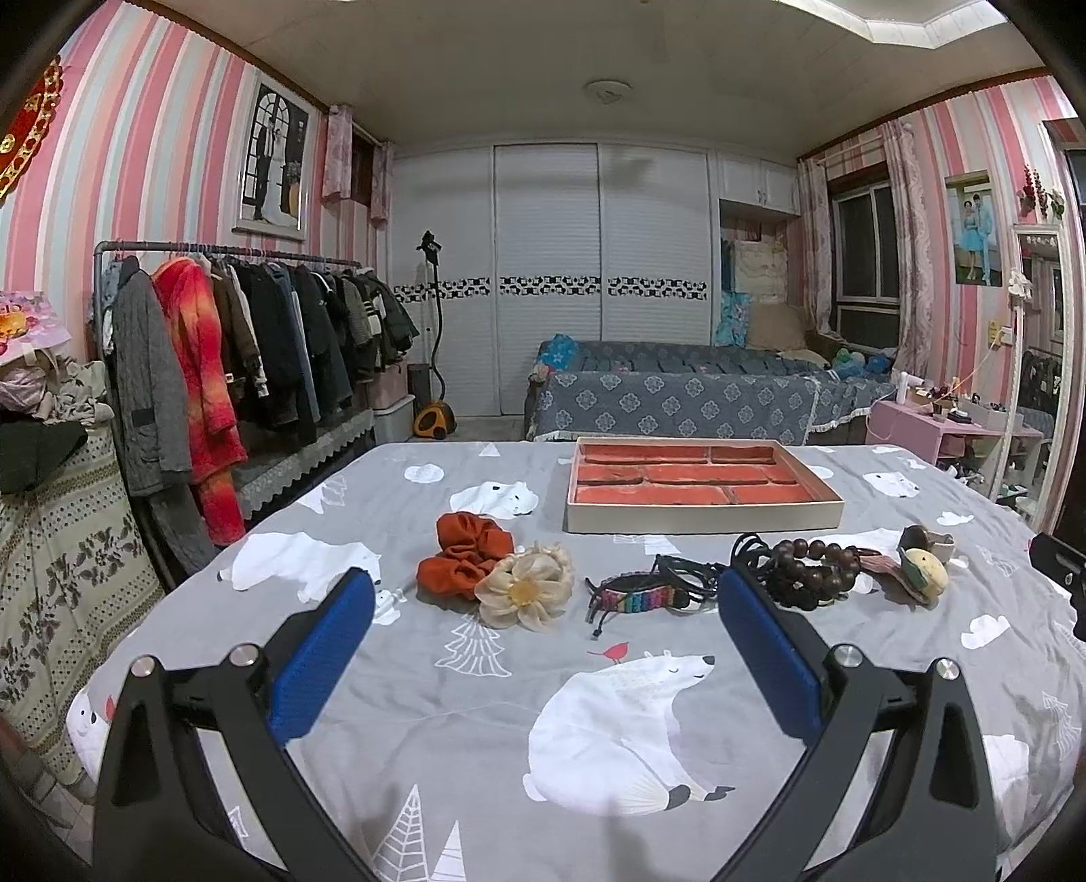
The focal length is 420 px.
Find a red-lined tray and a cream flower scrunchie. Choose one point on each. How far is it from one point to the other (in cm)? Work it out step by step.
Red-lined tray: pixel (628, 485), depth ≈ 55.5 cm
Cream flower scrunchie: pixel (529, 586), depth ≈ 30.6 cm
Difference in the image plane ≈ 13.5 cm
Depth difference = 55.5 - 30.6 = 24.9 cm
Total distance = √(difference in the image plane² + depth difference²) = √(13.5² + 24.9²) = 28.3 cm
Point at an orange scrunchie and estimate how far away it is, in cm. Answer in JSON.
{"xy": [473, 543], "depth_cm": 36.0}
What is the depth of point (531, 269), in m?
3.427
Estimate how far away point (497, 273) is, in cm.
344.8
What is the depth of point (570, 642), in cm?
28.2
